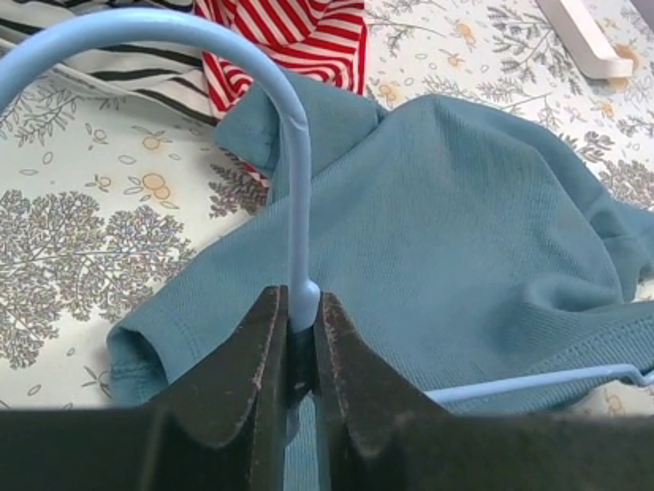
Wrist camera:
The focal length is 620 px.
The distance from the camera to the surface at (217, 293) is 0.277 m.
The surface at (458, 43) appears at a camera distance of 0.481 m.
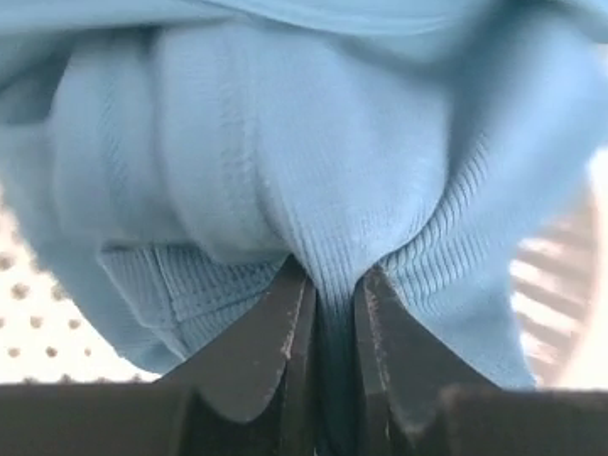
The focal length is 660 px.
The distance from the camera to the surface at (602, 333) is 0.231 m.
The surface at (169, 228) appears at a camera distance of 0.148 m.
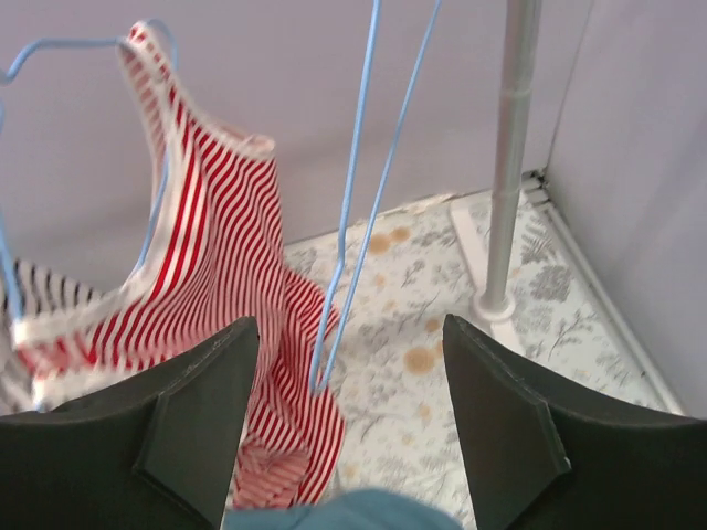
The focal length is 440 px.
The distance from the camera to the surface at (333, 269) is 0.681 m.
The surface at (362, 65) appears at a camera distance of 0.516 m.
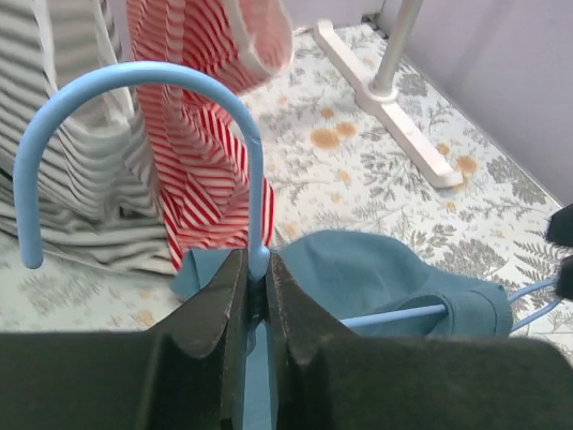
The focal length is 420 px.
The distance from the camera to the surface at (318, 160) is 0.555 m.
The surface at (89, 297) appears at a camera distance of 0.393 m.
